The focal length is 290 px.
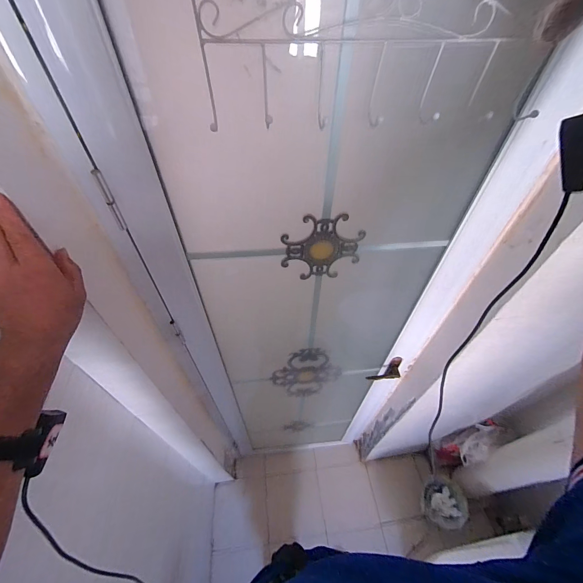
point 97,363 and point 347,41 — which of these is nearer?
point 347,41

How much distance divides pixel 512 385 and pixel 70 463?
159.0 cm

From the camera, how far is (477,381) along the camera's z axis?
146.4cm

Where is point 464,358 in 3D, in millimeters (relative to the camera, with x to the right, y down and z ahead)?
(912, 351, 1510)

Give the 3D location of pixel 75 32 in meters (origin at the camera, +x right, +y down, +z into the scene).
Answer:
(-0.221, -0.265, 0.294)

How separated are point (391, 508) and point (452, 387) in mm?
757

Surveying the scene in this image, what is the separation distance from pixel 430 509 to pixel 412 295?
144.3 cm

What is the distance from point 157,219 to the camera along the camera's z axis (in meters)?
0.49

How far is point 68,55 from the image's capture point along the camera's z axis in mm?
301

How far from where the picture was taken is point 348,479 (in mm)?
1723

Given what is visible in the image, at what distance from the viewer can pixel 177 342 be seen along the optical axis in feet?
2.44

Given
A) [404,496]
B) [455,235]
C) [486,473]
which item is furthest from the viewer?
[404,496]

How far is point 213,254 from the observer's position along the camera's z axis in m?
0.57

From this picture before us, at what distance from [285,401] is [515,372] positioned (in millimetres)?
1249

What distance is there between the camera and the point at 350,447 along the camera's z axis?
178.6cm

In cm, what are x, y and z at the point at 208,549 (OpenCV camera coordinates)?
(-42.4, 131.3, 145.9)

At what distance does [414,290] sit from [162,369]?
0.70m

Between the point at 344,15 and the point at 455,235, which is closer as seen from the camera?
the point at 344,15

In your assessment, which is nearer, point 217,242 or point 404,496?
point 217,242

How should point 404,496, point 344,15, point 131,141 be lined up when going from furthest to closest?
point 404,496, point 131,141, point 344,15

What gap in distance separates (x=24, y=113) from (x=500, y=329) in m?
1.63

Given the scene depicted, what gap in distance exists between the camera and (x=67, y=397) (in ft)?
1.80

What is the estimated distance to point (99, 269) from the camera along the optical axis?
49.0 cm
